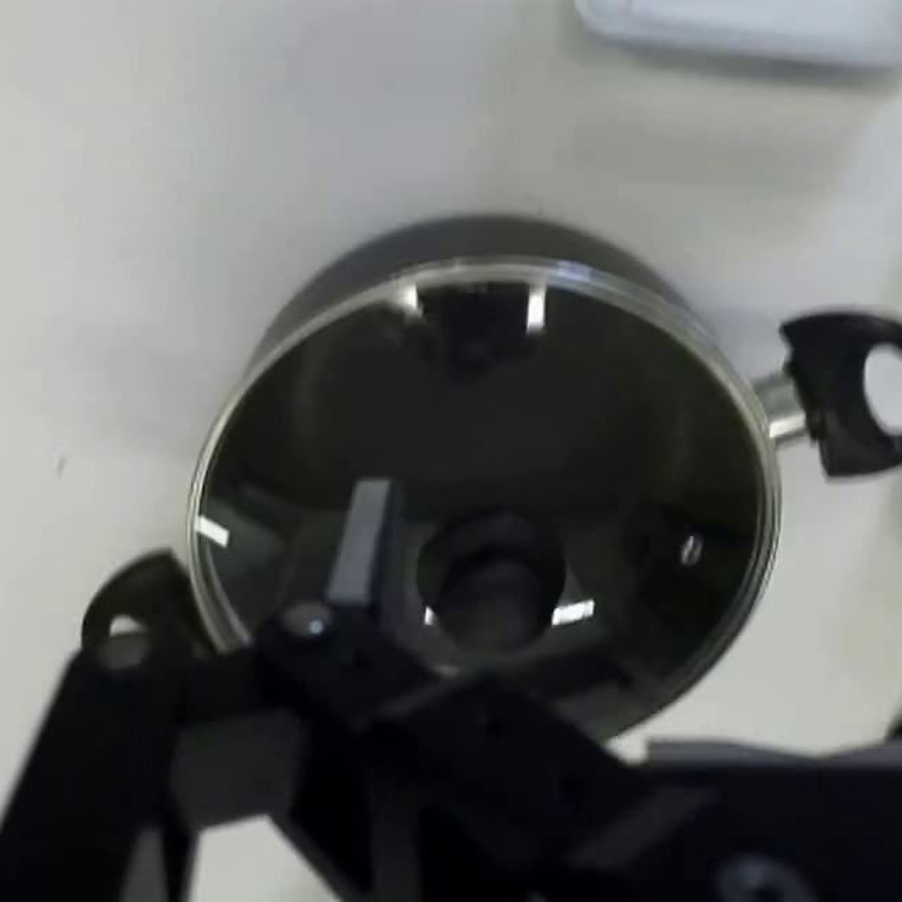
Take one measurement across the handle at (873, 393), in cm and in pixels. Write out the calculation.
True span ≈ 6.6 cm
Edges: (853, 312), (891, 467)
Span in the image = √((891 - 853)² + (467 - 312)²) = 160 px
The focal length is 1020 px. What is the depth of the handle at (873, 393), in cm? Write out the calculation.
Depth = focal length · true span / span in the image = 1020 · 6.6 / 160 = 42.1 cm
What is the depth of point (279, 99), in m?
0.45
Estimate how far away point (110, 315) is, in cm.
50.0
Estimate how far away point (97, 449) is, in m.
0.54
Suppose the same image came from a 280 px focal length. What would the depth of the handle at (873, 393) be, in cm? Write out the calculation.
Depth = focal length · true span / span in the image = 280 · 6.6 / 160 = 11.6 cm
